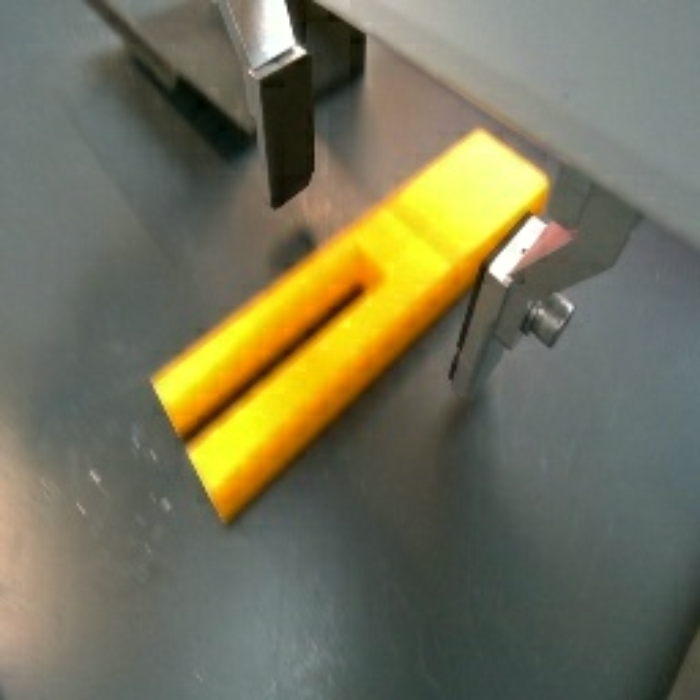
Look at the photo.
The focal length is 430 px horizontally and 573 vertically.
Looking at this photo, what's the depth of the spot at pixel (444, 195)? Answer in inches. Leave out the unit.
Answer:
6.4
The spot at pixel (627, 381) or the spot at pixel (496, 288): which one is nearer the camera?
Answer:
spot at pixel (496, 288)
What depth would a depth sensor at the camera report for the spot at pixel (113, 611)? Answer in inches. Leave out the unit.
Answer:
4.4
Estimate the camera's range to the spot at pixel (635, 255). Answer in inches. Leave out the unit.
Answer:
6.6
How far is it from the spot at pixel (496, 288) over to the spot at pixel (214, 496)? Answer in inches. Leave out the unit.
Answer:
3.1
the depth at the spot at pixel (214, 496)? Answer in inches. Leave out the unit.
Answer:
4.4
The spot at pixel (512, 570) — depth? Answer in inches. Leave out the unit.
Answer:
4.5
